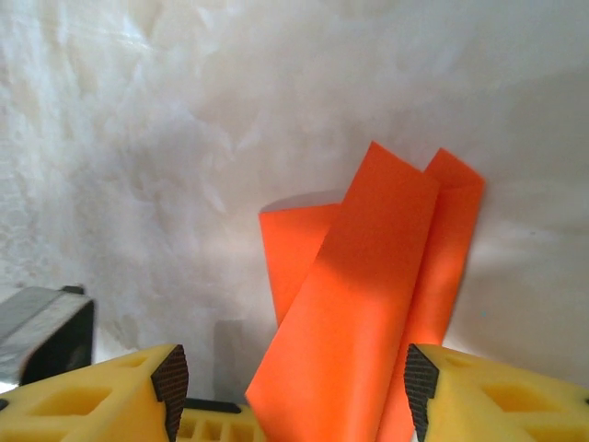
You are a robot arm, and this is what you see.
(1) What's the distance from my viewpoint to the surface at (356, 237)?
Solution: approximately 9.9cm
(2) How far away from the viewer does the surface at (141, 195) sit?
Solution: approximately 20.0cm
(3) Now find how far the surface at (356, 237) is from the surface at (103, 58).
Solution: approximately 18.8cm
